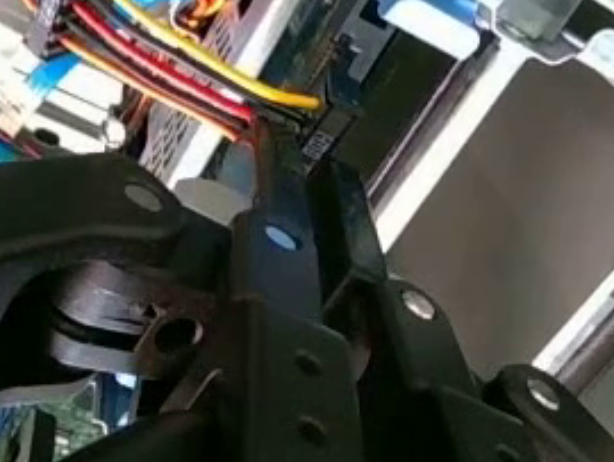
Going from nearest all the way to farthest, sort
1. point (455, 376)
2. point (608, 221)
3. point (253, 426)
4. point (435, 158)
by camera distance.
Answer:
point (253, 426) < point (455, 376) < point (435, 158) < point (608, 221)

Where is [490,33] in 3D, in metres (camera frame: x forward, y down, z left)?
(0.162, -0.035, -0.032)

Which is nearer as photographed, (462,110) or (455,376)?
(455,376)

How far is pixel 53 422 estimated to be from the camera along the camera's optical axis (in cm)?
34.0

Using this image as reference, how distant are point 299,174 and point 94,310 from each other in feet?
0.152

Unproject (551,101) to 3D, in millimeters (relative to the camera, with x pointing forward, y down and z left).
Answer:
(254, -35, -67)

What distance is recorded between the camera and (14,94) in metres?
0.253

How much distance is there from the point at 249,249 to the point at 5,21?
0.202 metres

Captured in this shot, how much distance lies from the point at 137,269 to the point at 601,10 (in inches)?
3.71

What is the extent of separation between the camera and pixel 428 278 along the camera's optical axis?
0.924 ft

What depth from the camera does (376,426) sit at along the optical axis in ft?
0.368

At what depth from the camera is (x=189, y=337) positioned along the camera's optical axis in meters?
0.120

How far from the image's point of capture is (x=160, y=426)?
8.9 cm

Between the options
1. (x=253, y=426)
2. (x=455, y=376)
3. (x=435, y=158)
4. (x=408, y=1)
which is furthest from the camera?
(x=435, y=158)

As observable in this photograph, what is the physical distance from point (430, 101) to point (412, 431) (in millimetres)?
77

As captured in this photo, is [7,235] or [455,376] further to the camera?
[455,376]

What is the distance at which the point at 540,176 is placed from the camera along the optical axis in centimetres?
24.6

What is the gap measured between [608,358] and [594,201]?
0.165ft

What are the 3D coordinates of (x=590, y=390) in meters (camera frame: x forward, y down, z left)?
(0.180, 0.031, -0.055)

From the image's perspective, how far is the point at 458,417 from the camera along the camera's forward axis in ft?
0.331

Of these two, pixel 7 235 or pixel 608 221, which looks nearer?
pixel 7 235

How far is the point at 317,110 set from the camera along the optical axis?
0.162m

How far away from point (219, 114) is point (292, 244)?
1.83 inches
